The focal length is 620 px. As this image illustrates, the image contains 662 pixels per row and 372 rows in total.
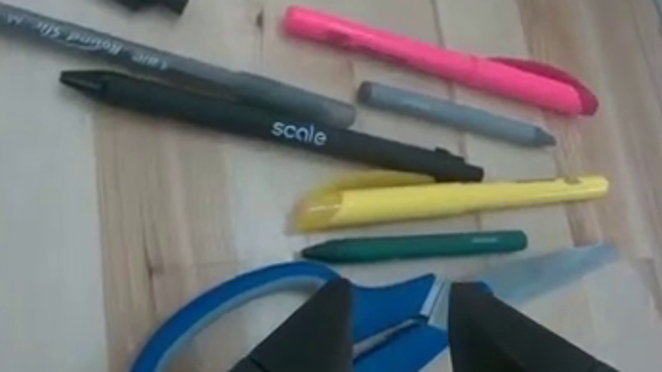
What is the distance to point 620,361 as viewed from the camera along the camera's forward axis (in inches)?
9.37

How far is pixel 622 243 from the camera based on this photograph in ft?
0.841

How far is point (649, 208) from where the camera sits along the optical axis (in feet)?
0.884

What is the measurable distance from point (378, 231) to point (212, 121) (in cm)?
6.6

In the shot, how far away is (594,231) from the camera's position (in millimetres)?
252

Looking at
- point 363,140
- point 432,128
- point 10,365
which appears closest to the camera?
point 10,365

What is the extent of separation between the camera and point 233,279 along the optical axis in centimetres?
18.1

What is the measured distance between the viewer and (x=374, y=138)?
0.702ft

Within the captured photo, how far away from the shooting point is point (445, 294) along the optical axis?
0.213 m

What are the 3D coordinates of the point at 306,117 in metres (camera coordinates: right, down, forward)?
(-0.008, -0.022, 0.205)

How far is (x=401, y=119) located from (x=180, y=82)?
8.1cm

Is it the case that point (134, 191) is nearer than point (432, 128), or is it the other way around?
point (134, 191)

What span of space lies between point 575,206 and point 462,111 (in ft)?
0.210

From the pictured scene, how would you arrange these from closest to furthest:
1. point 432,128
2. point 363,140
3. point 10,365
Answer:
1. point 10,365
2. point 363,140
3. point 432,128

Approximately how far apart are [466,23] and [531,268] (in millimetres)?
102

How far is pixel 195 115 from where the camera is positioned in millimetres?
191

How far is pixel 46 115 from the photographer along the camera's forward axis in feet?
0.590

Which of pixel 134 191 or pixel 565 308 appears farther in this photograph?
pixel 565 308

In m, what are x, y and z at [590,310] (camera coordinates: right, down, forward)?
(0.101, 0.048, 0.239)

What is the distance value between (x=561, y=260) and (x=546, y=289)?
0.014 metres

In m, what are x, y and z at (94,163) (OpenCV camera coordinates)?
(-0.068, -0.007, 0.181)

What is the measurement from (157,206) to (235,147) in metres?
0.032

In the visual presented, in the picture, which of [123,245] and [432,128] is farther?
[432,128]
